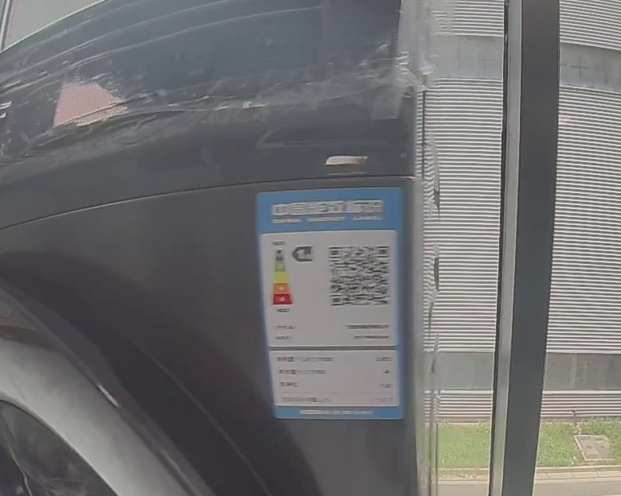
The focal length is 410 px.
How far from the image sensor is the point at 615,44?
25.96 inches

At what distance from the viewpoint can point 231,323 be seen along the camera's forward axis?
206mm

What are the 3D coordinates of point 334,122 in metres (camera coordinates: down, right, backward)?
(-0.054, 0.008, -0.184)

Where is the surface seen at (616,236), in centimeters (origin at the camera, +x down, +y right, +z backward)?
(-5.7, 58.4, -67.8)

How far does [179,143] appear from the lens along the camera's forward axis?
0.205 m

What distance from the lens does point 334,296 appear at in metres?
0.190

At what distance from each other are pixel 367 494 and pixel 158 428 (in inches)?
4.27

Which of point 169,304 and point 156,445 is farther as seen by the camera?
point 169,304

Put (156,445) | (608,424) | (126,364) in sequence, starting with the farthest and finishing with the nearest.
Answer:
(608,424) > (126,364) > (156,445)

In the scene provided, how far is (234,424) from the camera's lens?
21.0 centimetres

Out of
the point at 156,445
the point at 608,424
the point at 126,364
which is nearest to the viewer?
the point at 156,445

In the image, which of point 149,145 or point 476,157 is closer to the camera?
point 149,145

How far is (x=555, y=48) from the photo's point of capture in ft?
1.952

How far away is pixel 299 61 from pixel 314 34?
0.047 feet

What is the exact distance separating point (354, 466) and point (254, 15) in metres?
0.222

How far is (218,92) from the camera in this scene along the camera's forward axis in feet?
0.635

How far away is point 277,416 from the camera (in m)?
0.202

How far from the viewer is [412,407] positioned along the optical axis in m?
0.183

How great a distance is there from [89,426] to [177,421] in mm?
47

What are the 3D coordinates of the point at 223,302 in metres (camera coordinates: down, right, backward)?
(0.025, -0.042, -0.206)

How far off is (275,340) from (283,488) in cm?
8.3

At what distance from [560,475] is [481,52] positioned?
37.11 inches

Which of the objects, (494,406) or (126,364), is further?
(494,406)
